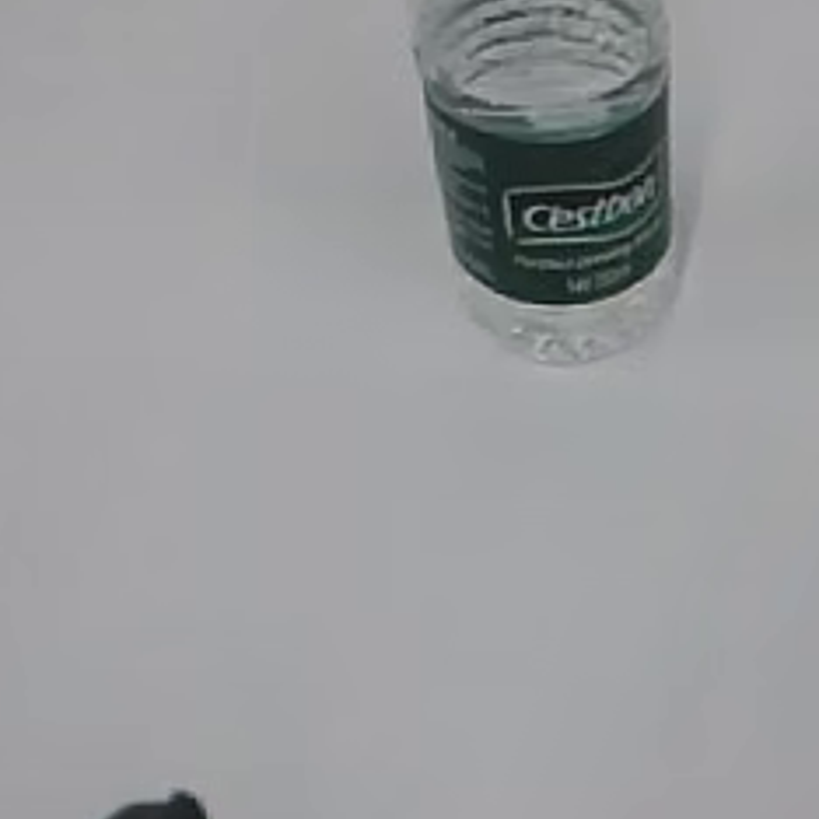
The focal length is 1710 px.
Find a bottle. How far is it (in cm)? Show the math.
Pixel: (544, 68)
Edge pixels: (411, 45), (669, 32)
Span in the image = sqrt((669 - 411)**2 + (45 - 32)**2) = 258 px
True span ~ 5.9 cm
Distance = focal length * true span / span in the image = 1710 * 5.9 / 258 = 39.1 cm
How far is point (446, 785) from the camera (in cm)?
37.7
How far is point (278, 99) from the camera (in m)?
0.523
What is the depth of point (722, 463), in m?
0.431
